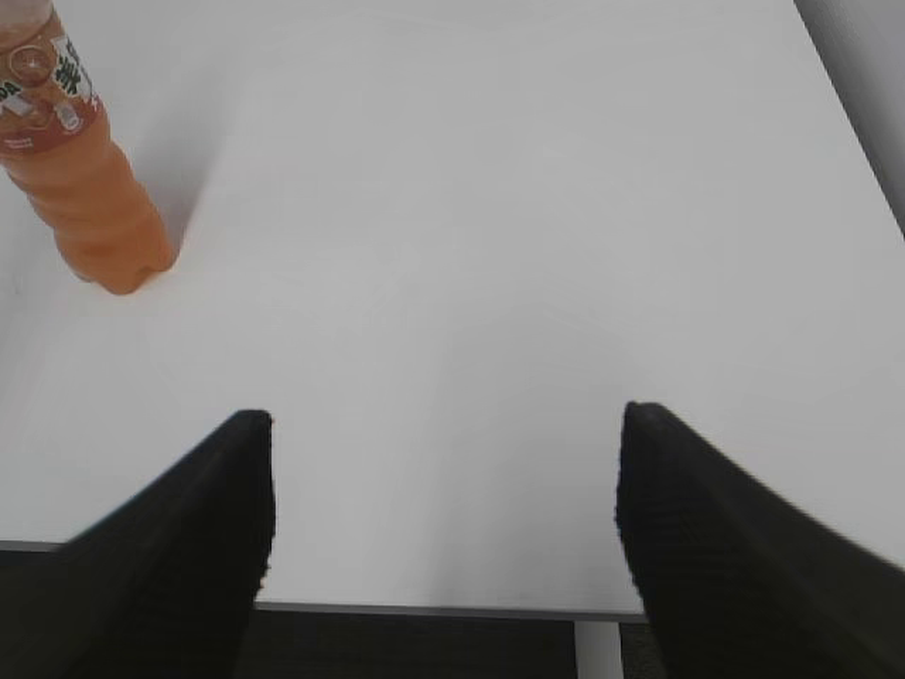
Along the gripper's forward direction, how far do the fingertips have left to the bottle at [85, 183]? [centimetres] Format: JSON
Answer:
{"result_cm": 27.2}
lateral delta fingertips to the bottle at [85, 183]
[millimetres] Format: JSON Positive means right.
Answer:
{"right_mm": -188}
